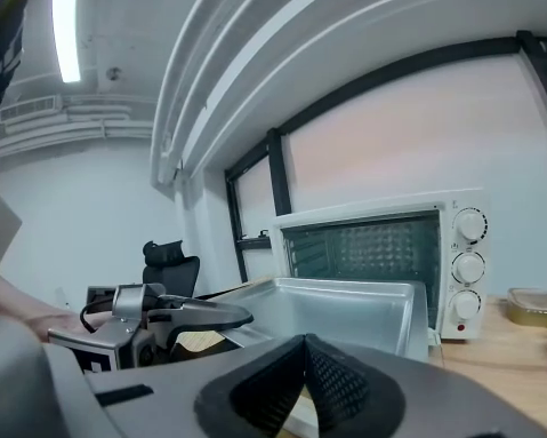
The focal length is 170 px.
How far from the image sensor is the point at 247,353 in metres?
0.073

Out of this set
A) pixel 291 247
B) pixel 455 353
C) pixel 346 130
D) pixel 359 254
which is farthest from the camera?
pixel 346 130

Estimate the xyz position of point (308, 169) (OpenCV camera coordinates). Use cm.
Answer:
(23.6, -34.5, 117.5)

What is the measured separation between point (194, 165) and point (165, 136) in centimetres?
64.9

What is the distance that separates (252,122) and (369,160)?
34.12 inches

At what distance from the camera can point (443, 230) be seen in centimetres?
17.4

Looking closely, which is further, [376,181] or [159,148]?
[159,148]

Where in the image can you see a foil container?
(538, 307)

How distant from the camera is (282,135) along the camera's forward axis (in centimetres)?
134.3

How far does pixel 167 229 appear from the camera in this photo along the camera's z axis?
8.016 feet

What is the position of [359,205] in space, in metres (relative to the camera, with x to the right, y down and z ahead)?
(0.138, -0.026, 0.261)

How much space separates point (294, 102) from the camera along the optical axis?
3.435 ft

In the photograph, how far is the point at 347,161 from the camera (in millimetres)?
938

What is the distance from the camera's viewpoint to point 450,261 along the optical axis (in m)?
0.162

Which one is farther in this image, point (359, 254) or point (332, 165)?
point (332, 165)

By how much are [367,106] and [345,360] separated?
3.722ft

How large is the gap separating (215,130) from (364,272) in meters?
1.699

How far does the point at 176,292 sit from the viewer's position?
1048 mm
